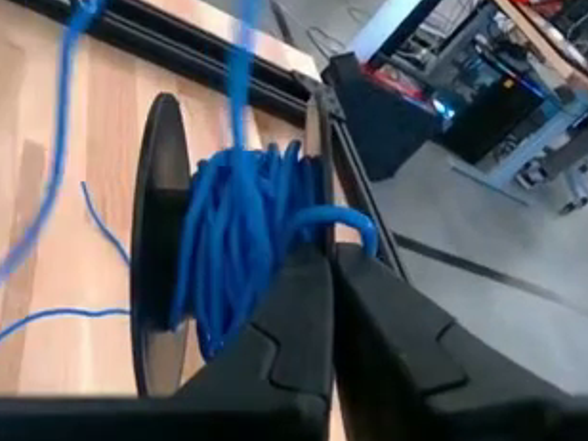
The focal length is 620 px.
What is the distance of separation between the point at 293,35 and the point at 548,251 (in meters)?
1.69

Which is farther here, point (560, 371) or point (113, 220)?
point (560, 371)

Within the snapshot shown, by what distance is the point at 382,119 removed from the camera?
226.1 centimetres

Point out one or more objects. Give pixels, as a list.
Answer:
- blue cord [241,239]

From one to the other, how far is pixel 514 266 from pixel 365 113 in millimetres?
1110

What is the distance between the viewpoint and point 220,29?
685mm

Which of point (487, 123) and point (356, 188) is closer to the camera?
point (356, 188)

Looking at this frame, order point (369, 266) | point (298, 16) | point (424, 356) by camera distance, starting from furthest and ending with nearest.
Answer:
point (298, 16) > point (369, 266) > point (424, 356)

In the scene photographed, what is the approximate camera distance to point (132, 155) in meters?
0.46

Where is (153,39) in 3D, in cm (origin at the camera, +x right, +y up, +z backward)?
(-13.0, 16.8, -55.4)

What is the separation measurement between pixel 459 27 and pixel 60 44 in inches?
128.14

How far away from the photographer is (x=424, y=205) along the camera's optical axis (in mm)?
2660

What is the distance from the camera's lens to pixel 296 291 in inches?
3.29

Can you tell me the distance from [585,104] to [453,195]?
0.80 meters

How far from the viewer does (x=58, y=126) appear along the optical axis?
16.81 inches

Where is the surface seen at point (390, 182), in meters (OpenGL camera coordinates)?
(0.404, 0.165, -2.619)

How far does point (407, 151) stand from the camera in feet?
7.95

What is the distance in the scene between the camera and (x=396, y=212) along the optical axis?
245.6 centimetres
